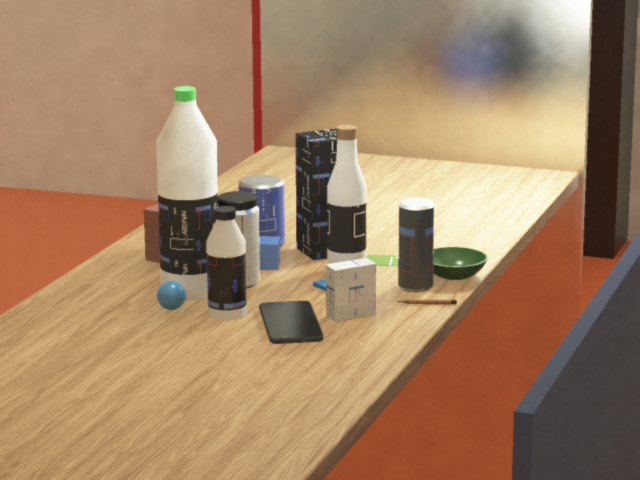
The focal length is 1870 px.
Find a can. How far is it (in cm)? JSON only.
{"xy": [416, 245], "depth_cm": 277.8}
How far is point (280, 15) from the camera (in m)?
3.572
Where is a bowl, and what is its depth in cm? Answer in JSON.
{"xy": [458, 262], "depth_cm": 291.0}
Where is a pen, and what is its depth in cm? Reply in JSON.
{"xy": [428, 301], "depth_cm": 274.8}
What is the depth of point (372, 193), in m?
3.325
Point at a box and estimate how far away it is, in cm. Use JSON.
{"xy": [350, 289], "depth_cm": 267.6}
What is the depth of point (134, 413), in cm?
235.9
